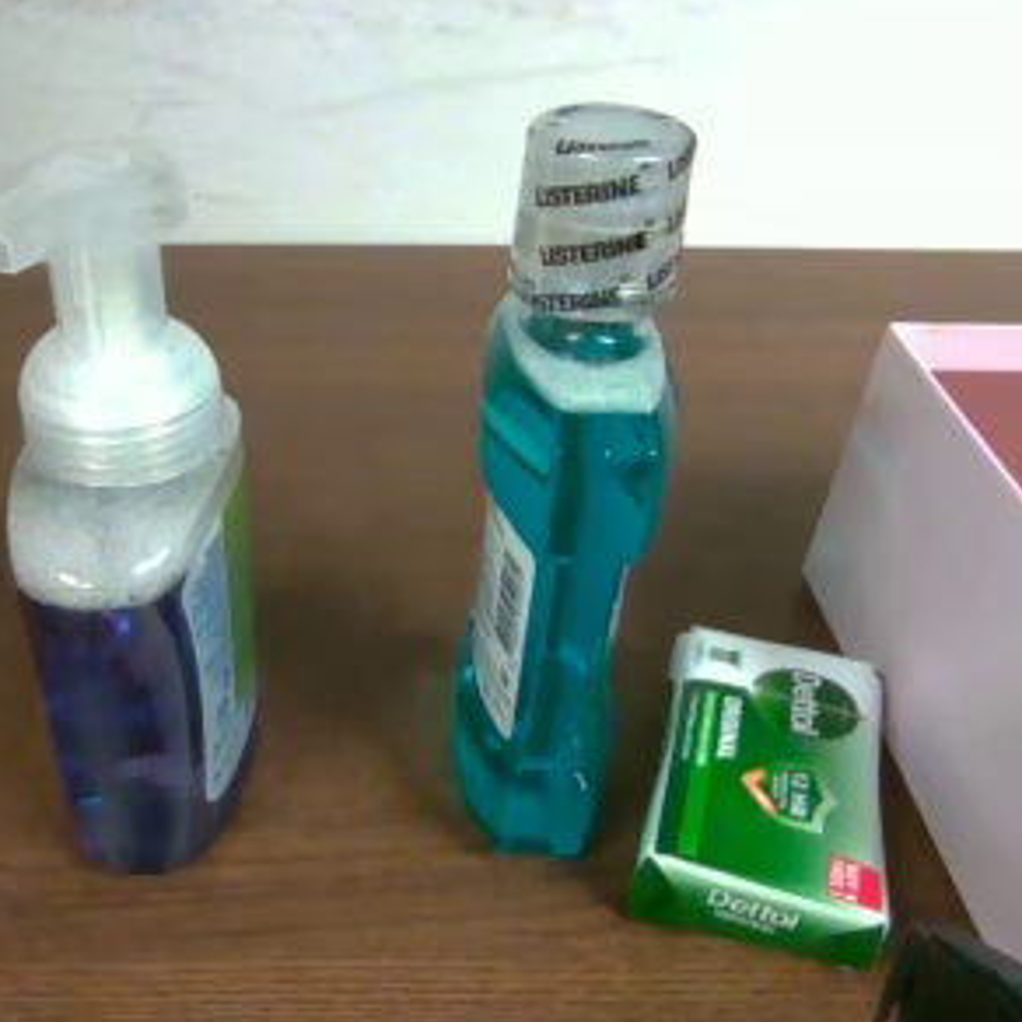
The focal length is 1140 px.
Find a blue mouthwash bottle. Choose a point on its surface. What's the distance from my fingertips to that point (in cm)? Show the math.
Where the fingertips would meet: pixel (347, 999), depth ≈ 9.5 cm
Blue mouthwash bottle: pixel (575, 449), depth ≈ 22.6 cm
Forward = object depth − fingertip depth = 22.6 − 9.5 = 13.1 cm
Right of the fingertips ≈ 4.4 cm
Down from the fingertips ≈ -6.3 cm
Straight-line distance = √(forward² + right² + down²) = √(13.1² + 4.4² + (-6.3)²) = 15.2 cm
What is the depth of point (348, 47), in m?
0.540
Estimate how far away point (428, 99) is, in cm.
55.6
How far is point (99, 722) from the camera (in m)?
0.253
